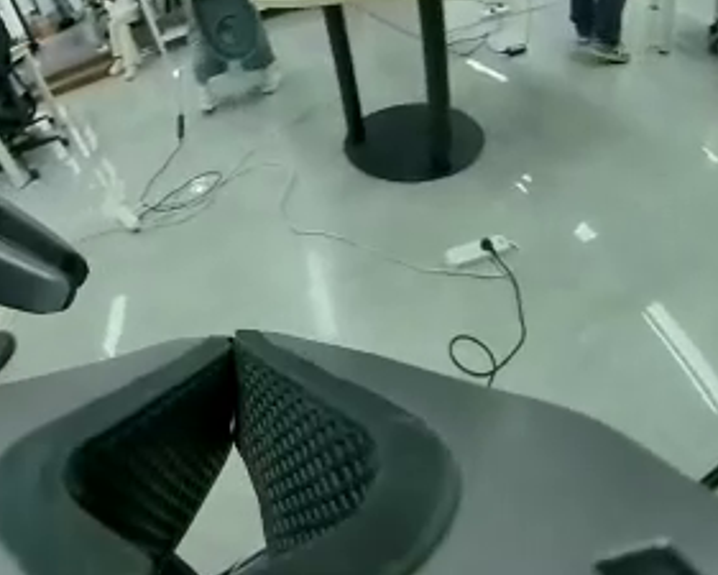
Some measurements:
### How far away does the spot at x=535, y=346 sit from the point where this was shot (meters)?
1.025 m

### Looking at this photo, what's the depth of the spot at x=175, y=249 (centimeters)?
135.6 cm

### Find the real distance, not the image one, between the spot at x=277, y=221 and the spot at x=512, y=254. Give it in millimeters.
788 mm

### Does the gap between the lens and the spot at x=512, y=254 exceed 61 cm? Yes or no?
Yes

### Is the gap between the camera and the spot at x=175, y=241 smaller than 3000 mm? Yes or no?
Yes

